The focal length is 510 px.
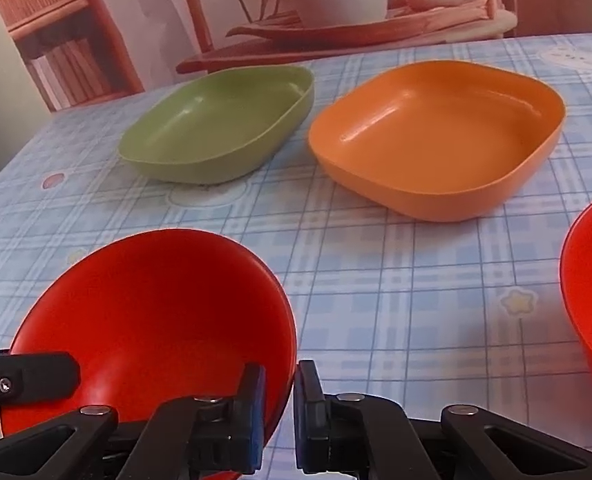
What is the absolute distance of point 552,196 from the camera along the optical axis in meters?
0.275

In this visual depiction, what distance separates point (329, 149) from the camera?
33.3 cm

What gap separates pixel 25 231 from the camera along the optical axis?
0.405 m

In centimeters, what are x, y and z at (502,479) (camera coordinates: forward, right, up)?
(6.3, 2.9, -3.3)

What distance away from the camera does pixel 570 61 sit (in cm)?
38.5

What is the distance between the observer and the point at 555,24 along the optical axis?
0.577 metres

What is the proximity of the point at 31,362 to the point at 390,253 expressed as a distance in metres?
0.187

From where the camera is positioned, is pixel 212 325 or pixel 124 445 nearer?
pixel 124 445

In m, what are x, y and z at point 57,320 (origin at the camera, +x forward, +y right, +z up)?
(0.189, -0.095, -0.032)

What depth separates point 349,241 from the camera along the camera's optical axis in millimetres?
292

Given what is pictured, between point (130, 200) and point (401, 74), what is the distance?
0.229 metres

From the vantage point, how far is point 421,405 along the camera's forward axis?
205 millimetres

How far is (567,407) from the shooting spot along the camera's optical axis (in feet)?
0.600

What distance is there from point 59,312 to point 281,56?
0.574 meters

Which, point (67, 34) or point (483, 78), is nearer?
point (483, 78)

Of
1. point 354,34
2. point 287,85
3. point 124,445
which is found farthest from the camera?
point 354,34

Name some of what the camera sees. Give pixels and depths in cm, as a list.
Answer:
- dark green plate (220,122): 43.3 cm
- large red bowl (164,314): 19.6 cm
- orange plate (436,135): 33.5 cm

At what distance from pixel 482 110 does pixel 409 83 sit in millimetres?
60
